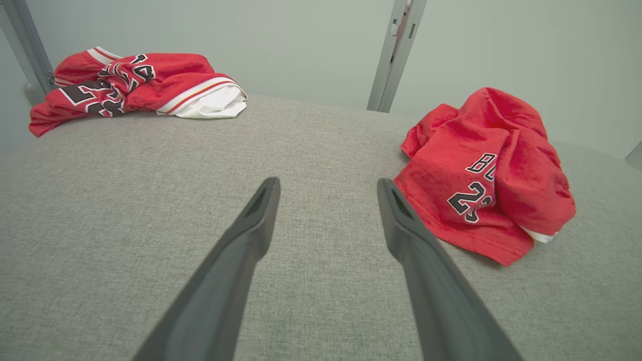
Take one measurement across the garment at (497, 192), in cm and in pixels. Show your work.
Physical span ≈ 17.2 cm
Edges: (438, 106), (533, 244)
Span in the image = √((533 − 438)² + (244 − 106)²) = 168 px
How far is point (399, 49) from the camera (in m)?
0.666
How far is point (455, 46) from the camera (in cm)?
65.5
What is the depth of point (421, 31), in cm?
63.8
